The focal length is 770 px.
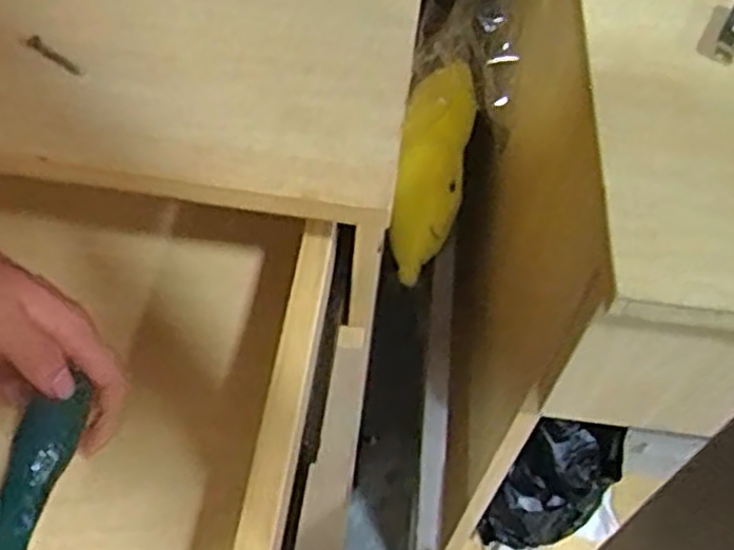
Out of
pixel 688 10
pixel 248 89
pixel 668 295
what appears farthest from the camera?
pixel 688 10

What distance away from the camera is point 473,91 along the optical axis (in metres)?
0.745

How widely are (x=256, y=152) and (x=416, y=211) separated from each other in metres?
0.353

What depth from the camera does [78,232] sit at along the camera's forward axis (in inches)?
20.40

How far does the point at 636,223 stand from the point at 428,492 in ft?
1.046

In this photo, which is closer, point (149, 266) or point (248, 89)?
point (248, 89)

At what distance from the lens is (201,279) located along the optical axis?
0.519 m

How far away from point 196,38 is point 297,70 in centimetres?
6.5

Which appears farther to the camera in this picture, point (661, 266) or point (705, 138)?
point (705, 138)

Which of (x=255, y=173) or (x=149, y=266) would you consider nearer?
(x=255, y=173)

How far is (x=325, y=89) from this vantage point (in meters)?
0.424

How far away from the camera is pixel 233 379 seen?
18.73 inches

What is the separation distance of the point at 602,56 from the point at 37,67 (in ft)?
1.059

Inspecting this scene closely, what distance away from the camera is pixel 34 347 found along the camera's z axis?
36.5 cm

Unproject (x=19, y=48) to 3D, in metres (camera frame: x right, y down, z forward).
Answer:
(-0.191, -0.125, 0.423)

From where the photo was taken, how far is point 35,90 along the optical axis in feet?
1.335

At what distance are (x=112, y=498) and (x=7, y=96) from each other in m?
0.224

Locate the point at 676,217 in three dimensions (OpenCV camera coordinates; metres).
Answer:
(0.157, -0.029, 0.384)

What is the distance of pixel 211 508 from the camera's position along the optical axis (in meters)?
0.428

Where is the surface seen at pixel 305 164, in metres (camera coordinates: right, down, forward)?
(-0.031, -0.056, 0.387)

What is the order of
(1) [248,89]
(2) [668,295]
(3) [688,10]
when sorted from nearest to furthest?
(2) [668,295] → (1) [248,89] → (3) [688,10]

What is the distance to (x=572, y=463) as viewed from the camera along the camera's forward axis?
2.679 ft

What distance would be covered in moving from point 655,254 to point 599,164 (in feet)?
0.209
